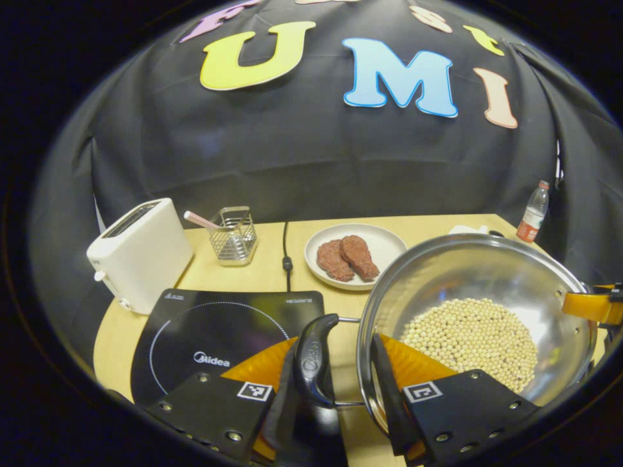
Input: Is the pink-striped stick located at (x=200, y=220) nearer to the camera than the surface at (x=182, y=154), or the other way round?
Output: the pink-striped stick located at (x=200, y=220)
Input: Depth to the surface at (x=357, y=258), please. (in cm)
Output: ~40.3 centimeters
Input: Distance from the pink-striped stick located at (x=200, y=220) to the white plate located at (x=379, y=241) in cm?
Output: ~39.8 centimeters
Input: depth of the white plate located at (x=379, y=241)
(in cm)
Output: ~46.9 centimeters
Input: Quick one: depth of the surface at (x=246, y=142) in cm?
Output: ~50.5 centimeters
Input: Distance of the surface at (x=246, y=142) relative to the surface at (x=252, y=377) in cm?
Output: ~58.2 centimeters
Input: Estimate depth: the surface at (x=391, y=344). (in cm)
Output: ~10.5 centimeters
Input: Depth ordering question: the surface at (x=215, y=329) in front of the surface at (x=252, y=377) relative to the camera? Write 1 for yes and 0 for no.
Output: 0
